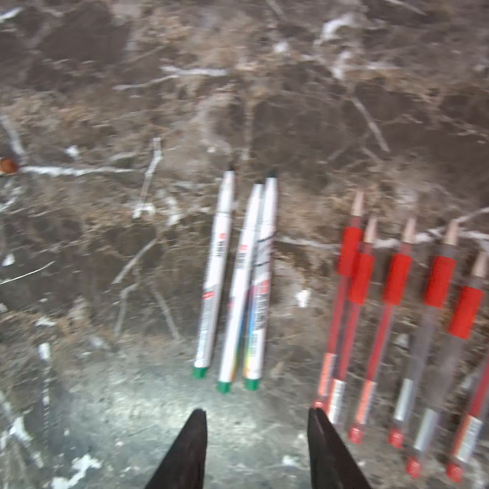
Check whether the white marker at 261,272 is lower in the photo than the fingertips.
no
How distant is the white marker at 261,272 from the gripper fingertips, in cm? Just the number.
8.9
